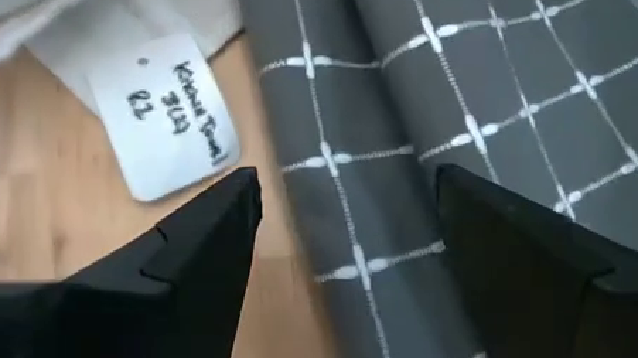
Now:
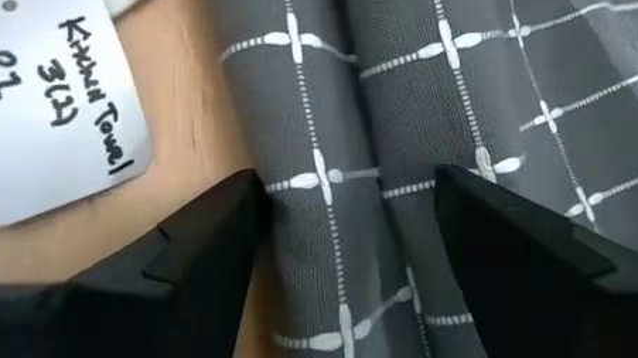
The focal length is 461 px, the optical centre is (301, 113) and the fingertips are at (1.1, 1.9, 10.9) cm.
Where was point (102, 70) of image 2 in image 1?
[202, 94]
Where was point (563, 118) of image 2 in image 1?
[604, 84]
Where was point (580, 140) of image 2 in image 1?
[625, 103]
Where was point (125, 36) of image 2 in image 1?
[216, 69]
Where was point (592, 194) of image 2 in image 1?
out of view
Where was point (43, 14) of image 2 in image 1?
[163, 64]
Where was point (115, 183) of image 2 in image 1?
[217, 171]
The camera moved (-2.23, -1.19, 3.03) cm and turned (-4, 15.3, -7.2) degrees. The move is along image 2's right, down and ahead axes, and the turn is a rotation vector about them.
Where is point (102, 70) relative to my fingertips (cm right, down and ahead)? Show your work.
Match in image 1: (202, 94)
Lens distortion: small
With the camera's turn undone = (202, 94) rotated by (4, -15.3, 7.2) degrees = (67, 36)
Shift in x = 67 - 102 = -35 px
Pixels from centre = 67 - 301 = -234 px
Depth = (focal length · move right - pixels from centre · move ahead) / shift = (461 · (-2.23) - (-234) · 3.03) / (-35) = (-1028.03 - (-709.02)) / (-35) = -319.01 / (-35) = 9.1 cm
Right of the camera = (x - centre x) · depth / focal length = (102 - 301) · 9.1 / 461 = -3.9 cm
Down from the camera = (y - centre y) · depth / focal length = (70 - 113) · 9.1 / 461 = -0.8 cm
From the fingertips = (right, down, depth) - fingertips = (-3.9, -0.8, 9.1) - (1.1, 1.9, 10.9) = (-5.0, -2.7, -1.8) cm
Would the fingertips close on that exact spot? no
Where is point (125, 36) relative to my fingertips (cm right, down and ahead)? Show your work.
Match in image 1: (216, 69)
Lens distortion: small
With the camera's turn undone = (216, 69) rotated by (4, -15.3, 7.2) degrees = (87, 11)
Shift in x = 87 - 125 = -38 px
Pixels from centre = 87 - 301 = -214 px
Depth = (focal length · move right - pixels from centre · move ahead) / shift = (461 · (-2.23) - (-214) · 3.03) / (-38) = (-1028.03 - (-648.42)) / (-38) = -379.61 / (-38) = 10.0 cm
Right of the camera = (x - centre x) · depth / focal length = (125 - 301) · 10.0 / 461 = -3.8 cm
Down from the camera = (y - centre y) · depth / focal length = (36 - 113) · 10.0 / 461 = -1.7 cm
From the fingertips = (right, down, depth) - fingertips = (-3.8, -1.7, 10.0) - (1.1, 1.9, 10.9) = (-4.9, -3.6, -0.9) cm
Would the fingertips close on that exact spot? no
